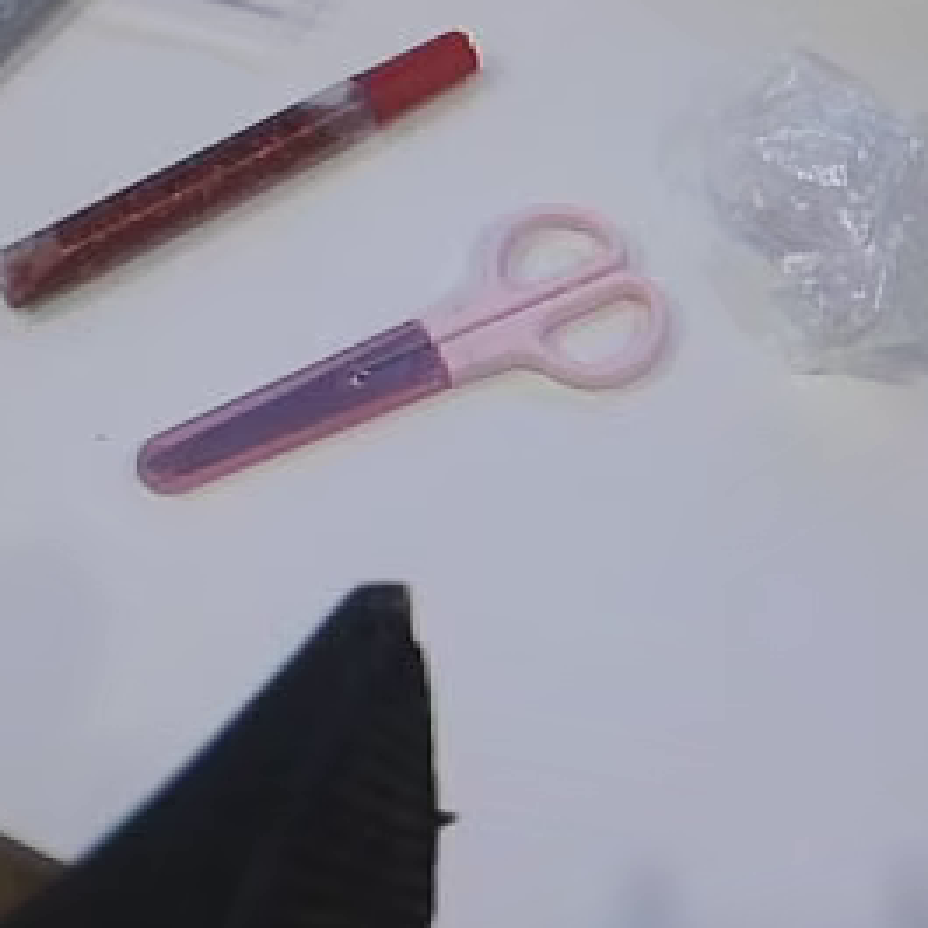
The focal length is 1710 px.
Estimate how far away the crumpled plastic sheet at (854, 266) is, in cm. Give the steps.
Real size ≈ 7.0 cm
Edges: (854, 82), (854, 372)
Apparent size = 372 - 82 = 290 px
Depth = focal length * real size / apparent size = 1710 * 7.0 / 290 = 41.3 cm
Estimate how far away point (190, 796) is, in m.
0.088
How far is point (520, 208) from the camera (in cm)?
43.1
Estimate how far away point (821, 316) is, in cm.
39.4
